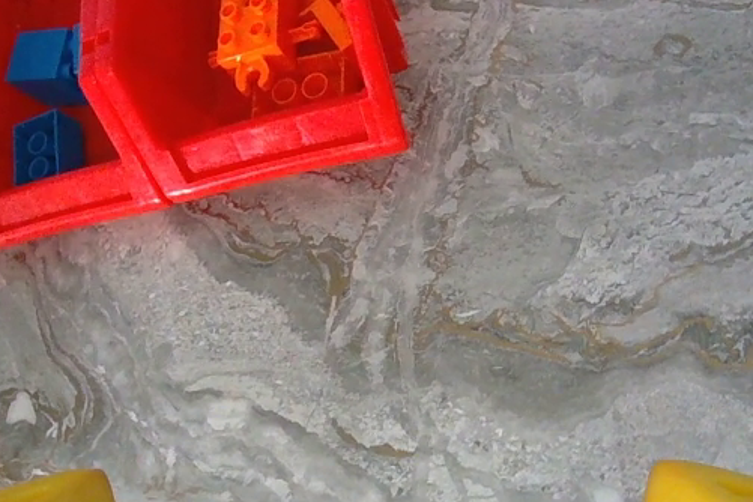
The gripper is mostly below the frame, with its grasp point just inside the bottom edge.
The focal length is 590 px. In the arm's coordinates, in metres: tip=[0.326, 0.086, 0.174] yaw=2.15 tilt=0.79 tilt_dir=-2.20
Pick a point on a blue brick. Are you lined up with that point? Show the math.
Blue brick: at (48, 142)
Going straight down, the gripper lands at: (509, 463)
Gap right in the image ~ -0.238 m
Gap up in the image ~ 0.176 m
Image right, in the arm's axes = (cos(yaw), sin(yaw)) = (cos(2.15), sin(2.15)) = (-0.547, 0.837)
Image up, in the arm's axes = (-sin(yaw), cos(yaw)) = (-0.837, -0.547)
Move = gap right * image right + gap up * image up = -0.238 * (-0.547, 0.837) + 0.176 * (-0.837, -0.547) = (-0.017, -0.295) m
New position = tip + move = (0.326, 0.086) + (-0.017, -0.295) = (0.309, -0.209) m
Length of the move = sqrt((-0.017)**2 + (-0.295)**2) = 0.295 m
Lined up (within 0.02 m)? 0.295 >= 0.02, so no
